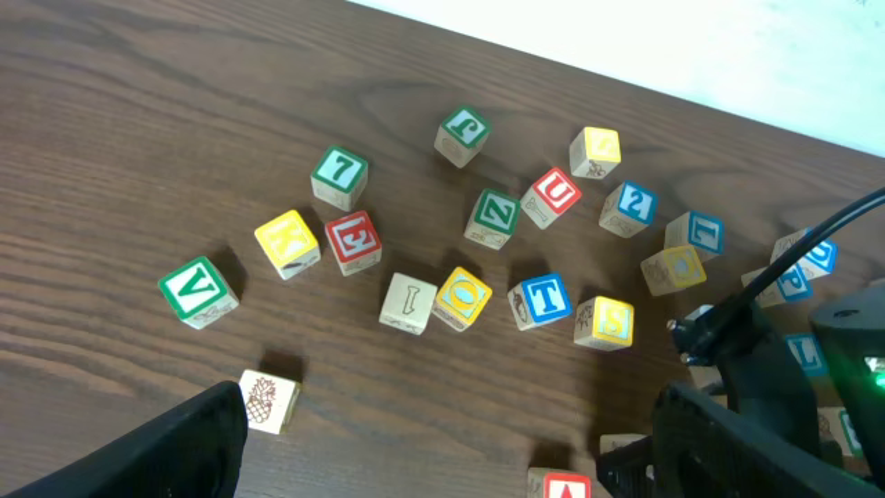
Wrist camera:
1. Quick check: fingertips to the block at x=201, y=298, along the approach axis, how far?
15.4 cm
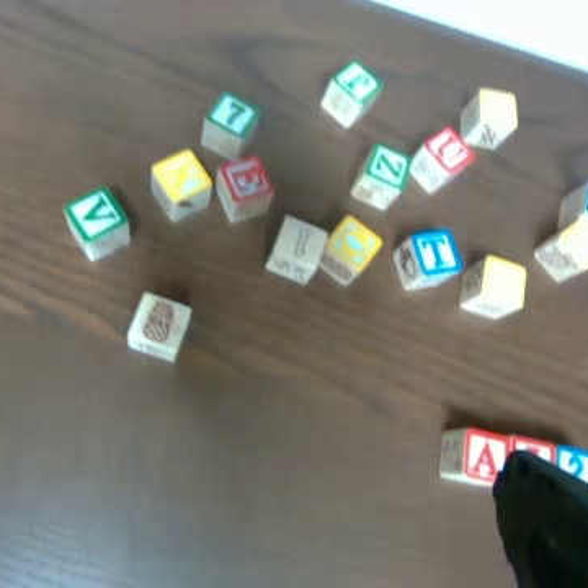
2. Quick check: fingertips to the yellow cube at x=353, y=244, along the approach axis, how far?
25.7 cm
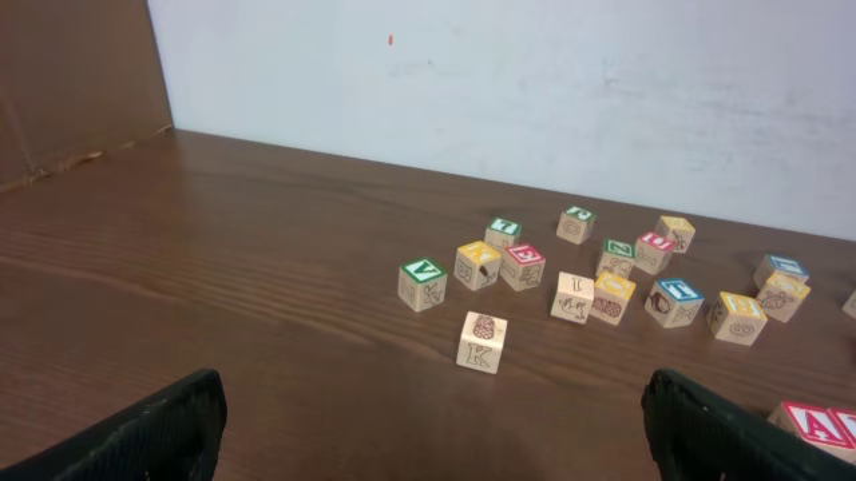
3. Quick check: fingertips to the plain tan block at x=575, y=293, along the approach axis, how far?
23.3 cm
